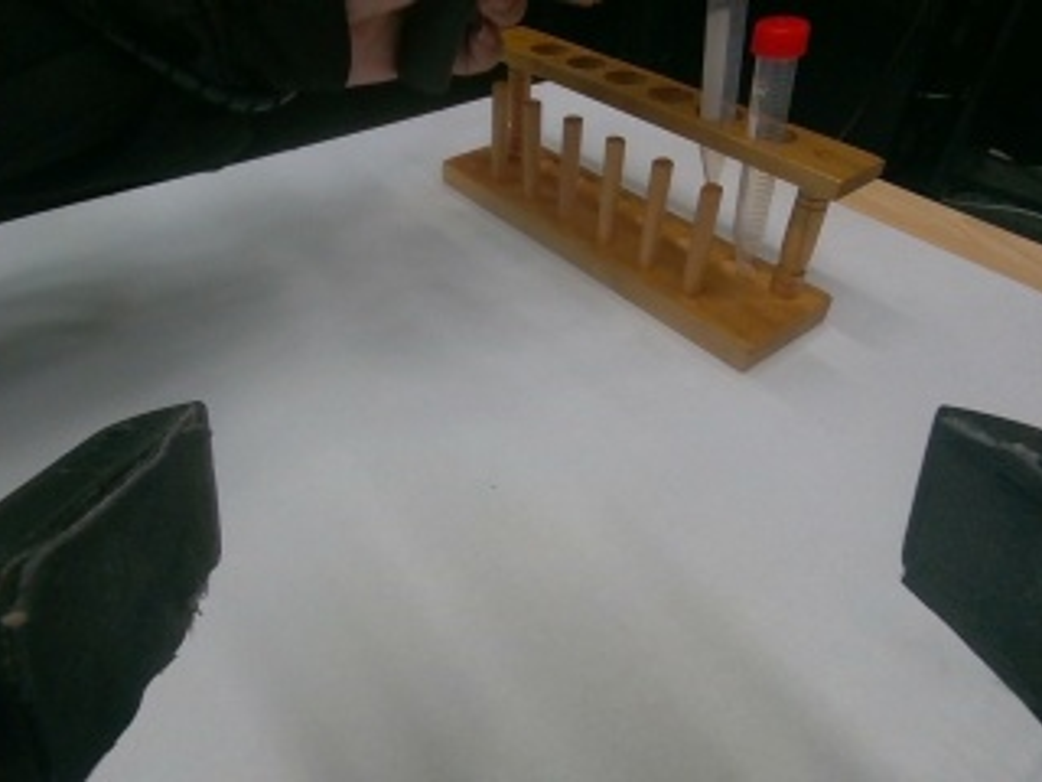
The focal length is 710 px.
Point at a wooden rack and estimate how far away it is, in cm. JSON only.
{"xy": [652, 252], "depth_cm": 35.4}
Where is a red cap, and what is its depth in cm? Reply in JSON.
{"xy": [792, 40], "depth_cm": 28.5}
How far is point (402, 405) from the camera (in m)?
0.310
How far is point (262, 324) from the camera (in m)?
0.353
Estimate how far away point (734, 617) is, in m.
0.236
